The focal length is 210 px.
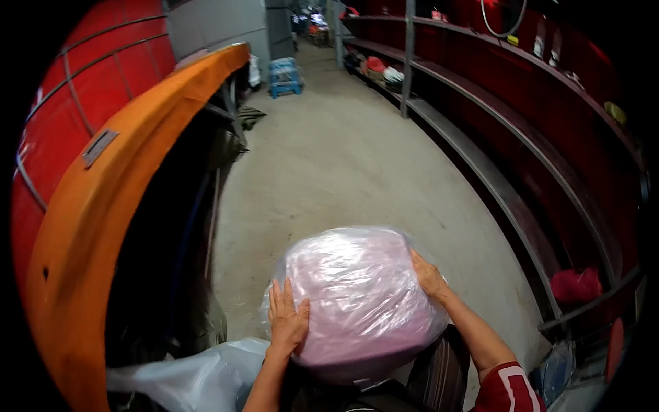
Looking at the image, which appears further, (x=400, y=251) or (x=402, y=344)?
(x=400, y=251)

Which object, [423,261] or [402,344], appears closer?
[402,344]

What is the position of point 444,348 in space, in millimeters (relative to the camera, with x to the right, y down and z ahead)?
(256, 289, 368)

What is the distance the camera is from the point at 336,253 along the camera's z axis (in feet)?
1.408

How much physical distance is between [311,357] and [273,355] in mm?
73

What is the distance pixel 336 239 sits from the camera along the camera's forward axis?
452 millimetres

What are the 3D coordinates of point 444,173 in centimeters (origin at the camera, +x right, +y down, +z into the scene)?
(78.7, -34.4, 130.8)

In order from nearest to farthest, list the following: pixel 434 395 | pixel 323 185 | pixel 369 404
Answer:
pixel 434 395 → pixel 369 404 → pixel 323 185

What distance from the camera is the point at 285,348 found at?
0.324 meters

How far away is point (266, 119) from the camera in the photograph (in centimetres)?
187.6

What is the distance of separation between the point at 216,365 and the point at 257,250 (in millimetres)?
729

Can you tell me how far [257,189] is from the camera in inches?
50.76

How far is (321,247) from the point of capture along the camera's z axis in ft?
1.471

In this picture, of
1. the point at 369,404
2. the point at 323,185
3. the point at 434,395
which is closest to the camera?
the point at 434,395

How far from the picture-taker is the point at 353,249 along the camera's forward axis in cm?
43.1

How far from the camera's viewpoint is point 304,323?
0.363m

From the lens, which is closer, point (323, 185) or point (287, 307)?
point (287, 307)

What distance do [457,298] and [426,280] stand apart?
0.081 meters

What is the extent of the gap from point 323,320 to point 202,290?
792 mm

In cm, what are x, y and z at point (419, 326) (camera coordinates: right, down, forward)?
(17.1, 20.6, 35.5)

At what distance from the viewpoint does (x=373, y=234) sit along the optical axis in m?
0.472

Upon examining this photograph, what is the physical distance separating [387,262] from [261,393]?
0.356 m

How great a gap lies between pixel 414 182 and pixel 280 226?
0.871m
